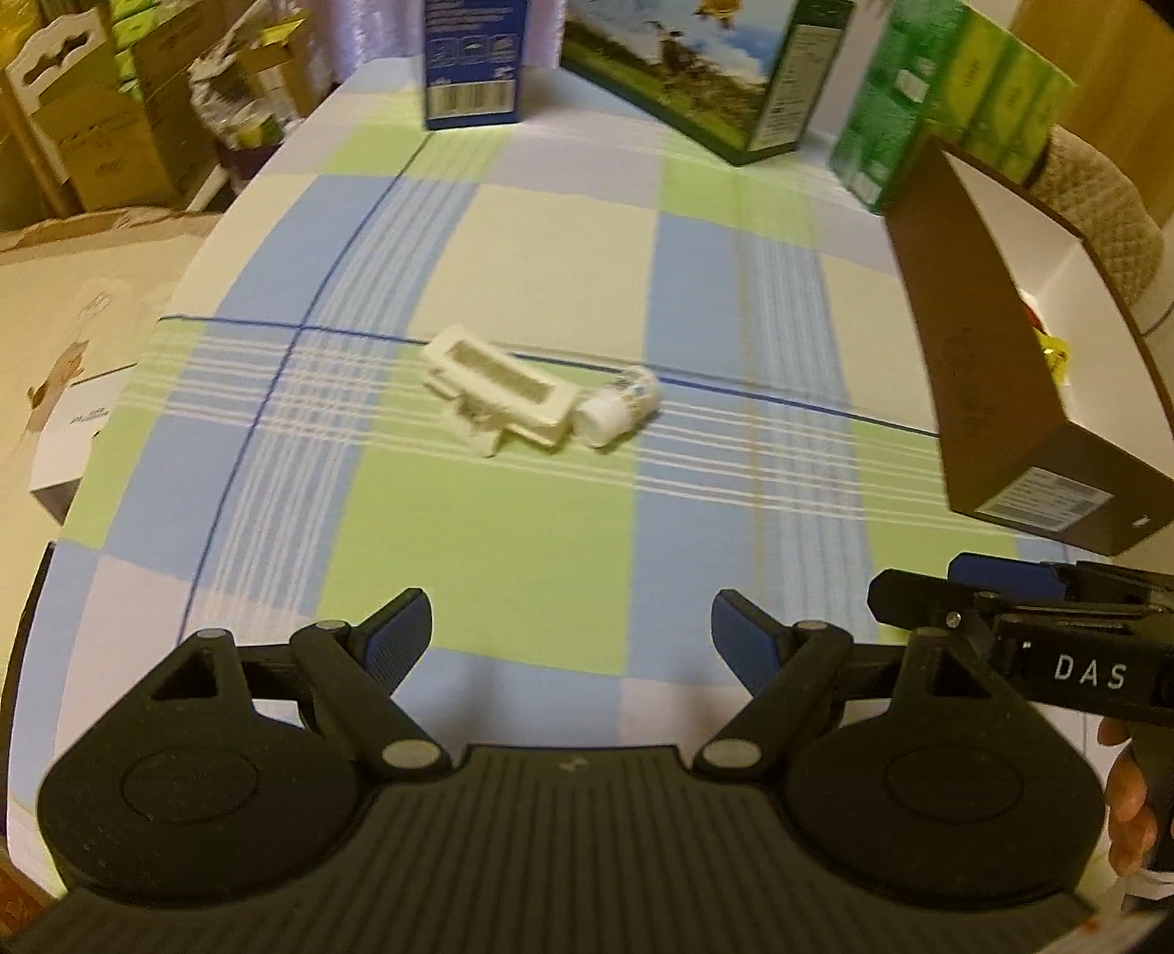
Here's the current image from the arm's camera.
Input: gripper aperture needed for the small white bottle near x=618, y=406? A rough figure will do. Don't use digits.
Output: One inch.
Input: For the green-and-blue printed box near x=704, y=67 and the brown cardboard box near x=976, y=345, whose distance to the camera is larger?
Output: The green-and-blue printed box.
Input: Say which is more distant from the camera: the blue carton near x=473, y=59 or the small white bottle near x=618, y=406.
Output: The blue carton.
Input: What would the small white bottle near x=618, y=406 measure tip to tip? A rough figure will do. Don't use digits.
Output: Two inches.
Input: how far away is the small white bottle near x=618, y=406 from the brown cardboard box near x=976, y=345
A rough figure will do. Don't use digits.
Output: Ten inches.
